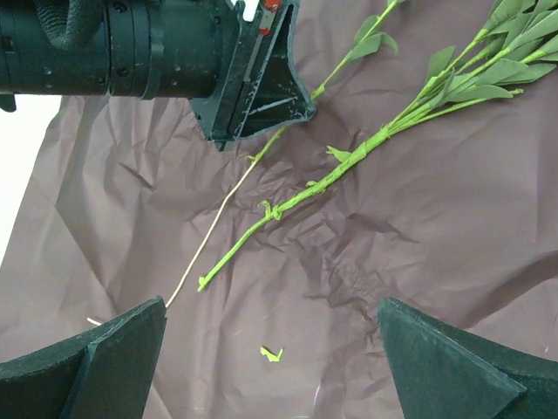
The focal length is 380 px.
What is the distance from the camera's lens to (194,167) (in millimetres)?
350

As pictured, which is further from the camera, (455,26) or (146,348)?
(455,26)

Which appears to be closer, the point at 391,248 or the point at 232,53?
the point at 232,53

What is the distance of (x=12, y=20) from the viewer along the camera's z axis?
0.155 meters

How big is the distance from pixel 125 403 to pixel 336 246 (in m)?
0.204

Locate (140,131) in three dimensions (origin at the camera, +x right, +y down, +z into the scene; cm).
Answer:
(-13.9, -7.8, 37.9)

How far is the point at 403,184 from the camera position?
275 mm

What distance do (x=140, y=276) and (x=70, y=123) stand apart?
7.99 inches

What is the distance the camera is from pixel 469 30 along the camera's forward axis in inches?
10.68

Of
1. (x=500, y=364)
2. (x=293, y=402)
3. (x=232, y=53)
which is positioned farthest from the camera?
(x=293, y=402)

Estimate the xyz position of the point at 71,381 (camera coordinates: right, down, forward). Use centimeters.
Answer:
(-4.3, 3.6, 7.7)

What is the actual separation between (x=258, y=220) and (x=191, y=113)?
0.125 metres

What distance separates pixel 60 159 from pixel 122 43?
0.302 meters

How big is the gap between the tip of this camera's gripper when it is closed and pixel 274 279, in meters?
0.161

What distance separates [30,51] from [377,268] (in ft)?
0.780

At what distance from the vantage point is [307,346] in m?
0.286

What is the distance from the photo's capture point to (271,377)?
29.4cm

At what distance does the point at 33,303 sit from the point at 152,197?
17.7 cm

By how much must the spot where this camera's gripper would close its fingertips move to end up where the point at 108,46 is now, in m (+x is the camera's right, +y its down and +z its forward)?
(-0.077, -0.114, 0.031)

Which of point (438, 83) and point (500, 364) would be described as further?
point (438, 83)

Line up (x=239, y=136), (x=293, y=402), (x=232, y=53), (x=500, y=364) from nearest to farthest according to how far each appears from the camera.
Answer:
(x=500, y=364), (x=232, y=53), (x=239, y=136), (x=293, y=402)

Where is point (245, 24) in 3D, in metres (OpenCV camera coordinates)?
(-0.016, -0.090, 0.185)

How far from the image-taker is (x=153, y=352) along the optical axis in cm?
12.9

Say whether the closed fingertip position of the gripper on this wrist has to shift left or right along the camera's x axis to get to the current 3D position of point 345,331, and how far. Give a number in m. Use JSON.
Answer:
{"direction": "right", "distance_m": 0.052}

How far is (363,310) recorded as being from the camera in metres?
0.273

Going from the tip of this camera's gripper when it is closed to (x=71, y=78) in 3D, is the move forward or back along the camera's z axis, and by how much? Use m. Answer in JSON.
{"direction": "forward", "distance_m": 0.032}

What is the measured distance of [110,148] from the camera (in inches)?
15.52
